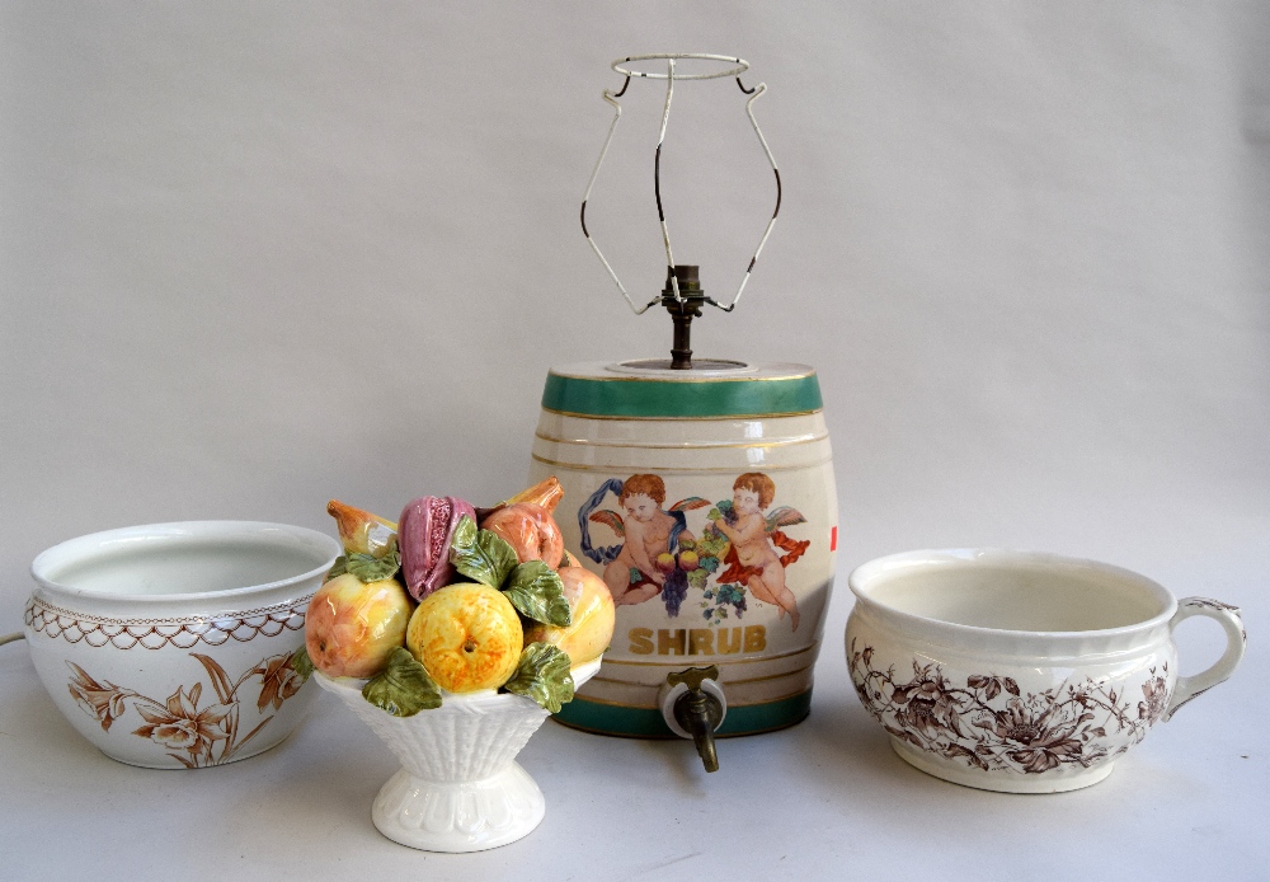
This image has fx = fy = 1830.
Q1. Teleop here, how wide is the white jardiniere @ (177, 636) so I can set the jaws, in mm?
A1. Around 191 mm, I'd say.

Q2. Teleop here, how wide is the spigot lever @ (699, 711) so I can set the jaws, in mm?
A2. Around 34 mm, I'd say.

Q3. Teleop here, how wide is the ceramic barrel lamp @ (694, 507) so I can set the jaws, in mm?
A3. Around 199 mm, I'd say.

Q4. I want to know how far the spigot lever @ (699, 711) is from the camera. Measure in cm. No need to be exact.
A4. Roughly 129 cm from the viewpoint.

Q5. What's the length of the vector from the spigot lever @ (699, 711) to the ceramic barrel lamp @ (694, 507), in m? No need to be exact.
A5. I get 0.14 m.

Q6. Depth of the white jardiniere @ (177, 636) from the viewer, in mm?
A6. Depth: 1248 mm.

